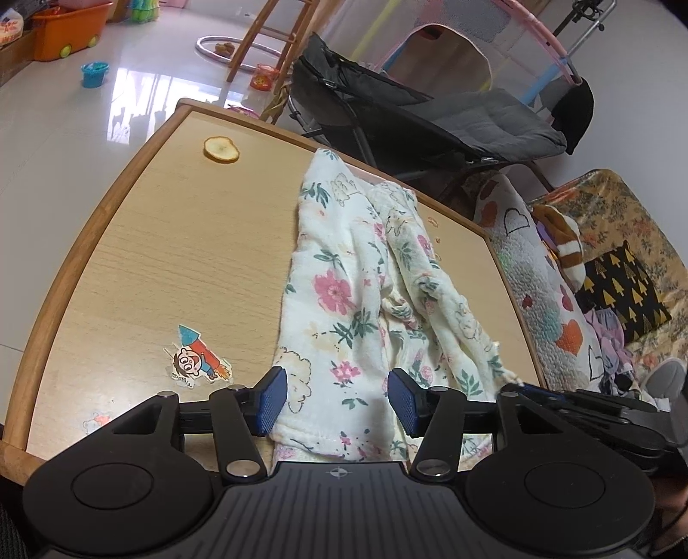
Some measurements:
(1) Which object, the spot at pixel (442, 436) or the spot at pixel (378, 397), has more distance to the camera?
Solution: In this photo, of the spot at pixel (442, 436) and the spot at pixel (378, 397), the more distant one is the spot at pixel (378, 397).
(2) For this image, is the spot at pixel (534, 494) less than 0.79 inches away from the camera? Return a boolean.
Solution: False
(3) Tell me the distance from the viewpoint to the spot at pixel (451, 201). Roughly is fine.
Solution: The spot at pixel (451, 201) has a depth from the camera of 48 inches.
